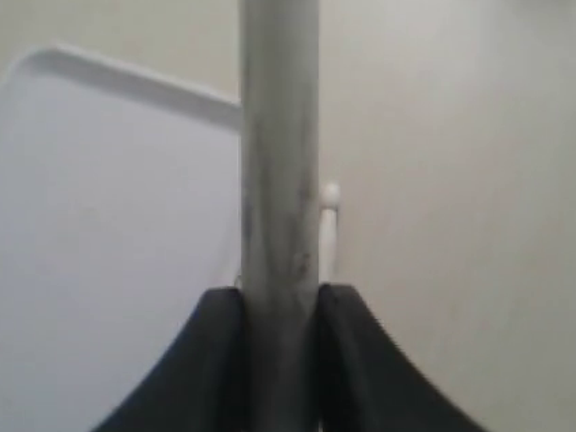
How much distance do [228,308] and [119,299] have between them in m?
0.31

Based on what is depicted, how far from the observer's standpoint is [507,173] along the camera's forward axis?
42.7 cm

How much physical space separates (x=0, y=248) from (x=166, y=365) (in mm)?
358

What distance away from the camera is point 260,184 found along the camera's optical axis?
10.5 centimetres

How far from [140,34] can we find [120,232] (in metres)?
0.15

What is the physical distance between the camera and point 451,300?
0.40 meters

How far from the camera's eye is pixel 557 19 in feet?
1.52

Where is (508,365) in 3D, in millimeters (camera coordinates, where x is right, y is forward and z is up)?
(123, 389, -83)

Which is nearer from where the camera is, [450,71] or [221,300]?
[221,300]

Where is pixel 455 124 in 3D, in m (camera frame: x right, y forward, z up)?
(0.110, 0.438, 0.060)

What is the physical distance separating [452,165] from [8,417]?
0.981ft

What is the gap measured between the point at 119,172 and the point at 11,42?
0.13 m

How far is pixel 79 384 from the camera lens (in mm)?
384

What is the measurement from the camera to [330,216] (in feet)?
1.37

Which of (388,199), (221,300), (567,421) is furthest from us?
(388,199)

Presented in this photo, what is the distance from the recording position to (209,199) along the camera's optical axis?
1.378 feet

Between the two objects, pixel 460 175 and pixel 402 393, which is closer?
pixel 402 393

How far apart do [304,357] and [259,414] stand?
1.1 centimetres

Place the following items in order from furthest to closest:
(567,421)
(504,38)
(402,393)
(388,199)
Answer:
(504,38)
(388,199)
(567,421)
(402,393)

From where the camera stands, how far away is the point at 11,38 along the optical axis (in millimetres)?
464

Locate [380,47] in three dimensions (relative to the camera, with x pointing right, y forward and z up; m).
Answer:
(0.064, 0.458, 0.117)

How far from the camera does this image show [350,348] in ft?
0.31

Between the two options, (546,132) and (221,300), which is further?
(546,132)
